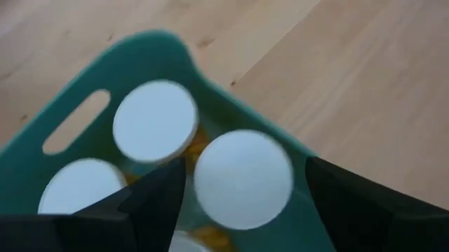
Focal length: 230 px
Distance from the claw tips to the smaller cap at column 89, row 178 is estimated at 7.4 cm.
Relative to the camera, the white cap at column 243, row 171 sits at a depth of 10.0 cm.
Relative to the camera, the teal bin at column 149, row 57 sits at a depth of 12.6 cm.
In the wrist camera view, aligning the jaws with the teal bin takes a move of 5.3 cm to the left and 5.0 cm up.
